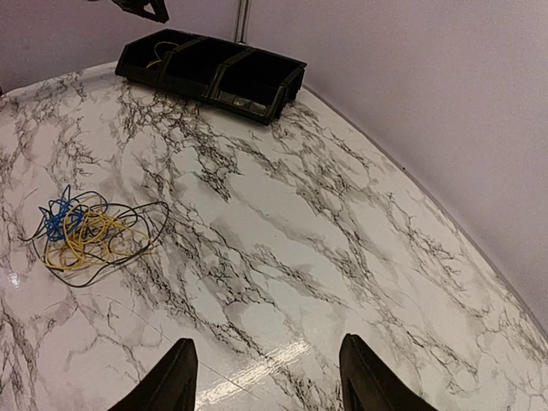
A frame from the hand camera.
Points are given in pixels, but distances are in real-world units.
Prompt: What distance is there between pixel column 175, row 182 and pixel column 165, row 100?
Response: 22.9 centimetres.

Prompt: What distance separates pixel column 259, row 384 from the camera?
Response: 24.4 centimetres.

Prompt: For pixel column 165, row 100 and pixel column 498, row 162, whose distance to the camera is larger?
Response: Pixel column 165, row 100.

